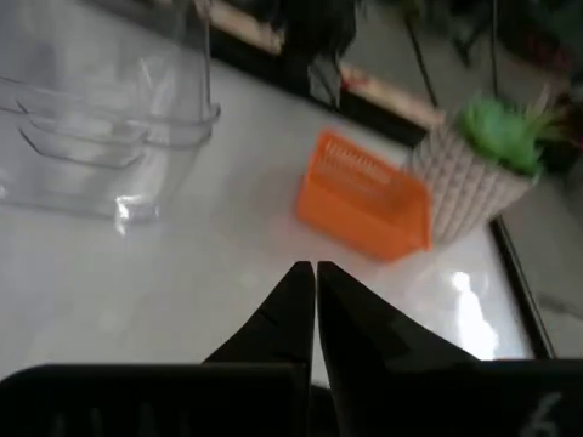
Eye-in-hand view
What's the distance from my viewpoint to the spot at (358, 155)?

48.1 centimetres

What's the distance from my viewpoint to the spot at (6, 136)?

25.2 centimetres

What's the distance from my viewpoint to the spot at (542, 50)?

438.0 centimetres

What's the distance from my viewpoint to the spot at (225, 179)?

43.2 centimetres

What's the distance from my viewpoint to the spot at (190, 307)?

32.3 centimetres

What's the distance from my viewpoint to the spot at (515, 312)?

51.0 centimetres

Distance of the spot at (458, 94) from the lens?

337.7 centimetres

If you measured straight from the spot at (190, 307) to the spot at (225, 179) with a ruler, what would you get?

15.9 centimetres

